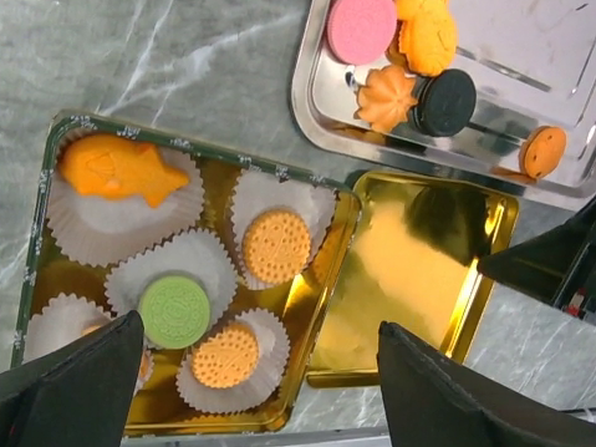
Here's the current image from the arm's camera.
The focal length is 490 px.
If a reach ended at the black cookie seen at 448,102 instead of the orange fish cookie seen at 118,171, which way must the arm go to fix it, left or right?
A: left
B: right
Answer:
A: left
Turning the photo upside down by spinning it 180 degrees, on which side would the green cookie seen at 176,311 appear, right or left?
A: right
B: left
Answer:
A: right
If the photo were flipped upside down, which of the green cookie seen at 176,311 or the black cookie seen at 448,102 would end up nearer the top edge?
A: the black cookie
B: the green cookie
Answer:
B: the green cookie
Would a gripper starting at the left edge of the image have more or less risk of hitting the green cookie seen at 176,311 than one at the right edge?
A: less
B: more
Answer:
B: more
Drag the orange fish cookie seen at 118,171 horizontally toward the nearest side edge of the frame. Which of its sides is at the back, left or right?
A: left
B: right
Answer:
B: right
